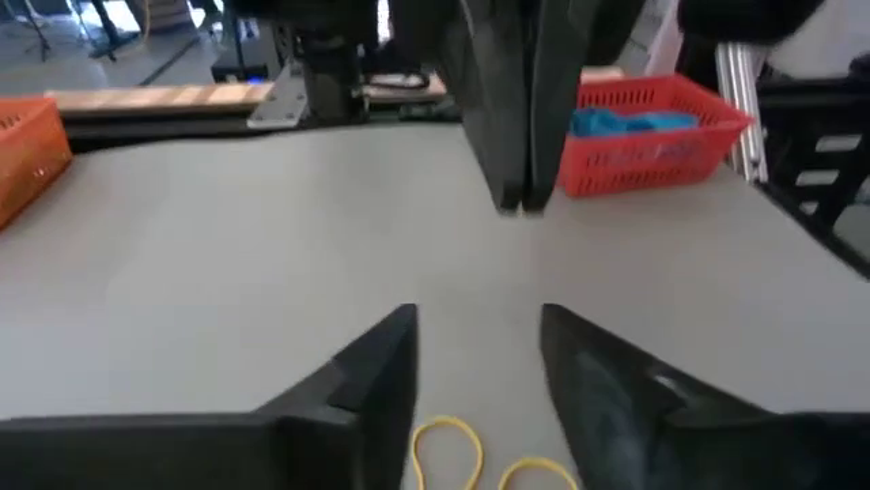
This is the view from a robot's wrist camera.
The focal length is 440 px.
**Question:** For the fingers to point straight at the orange basket at pixel (34, 144), how much horizontal and vertical travel is needed? Give it in centimetres. Roughly is fine.
**Answer:** 34 cm left, 1 cm up

**Question:** how far is the hand from the red basket at pixel (657, 158) at the finger tips
Give it in centimetres. Roughly is fine.
**Answer:** 28 cm

**Question:** how far forward must the claw go to be level with the orange basket at pixel (34, 144)
Give it in centimetres. Roughly is fine.
**Answer:** 26 cm

